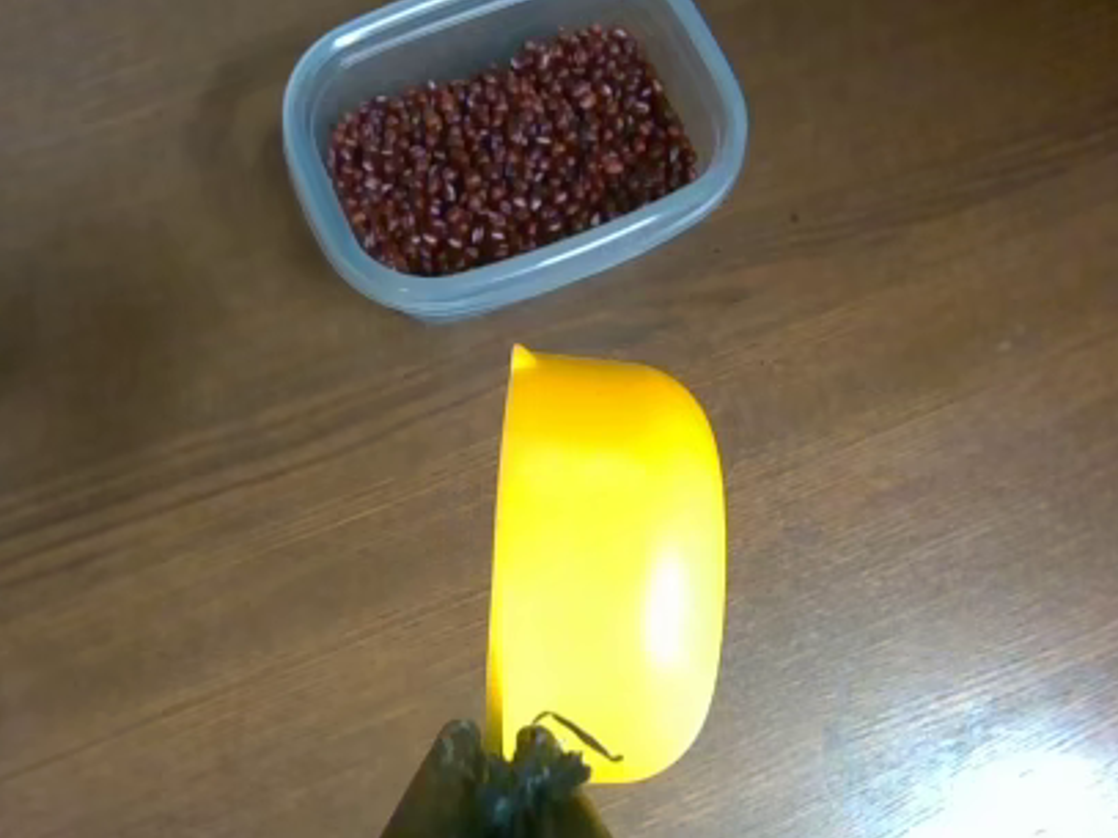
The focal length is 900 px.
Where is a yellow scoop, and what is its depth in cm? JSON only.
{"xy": [608, 592], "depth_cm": 9.5}
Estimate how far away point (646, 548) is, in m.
0.096
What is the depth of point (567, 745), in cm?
9.7
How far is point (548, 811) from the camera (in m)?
0.072
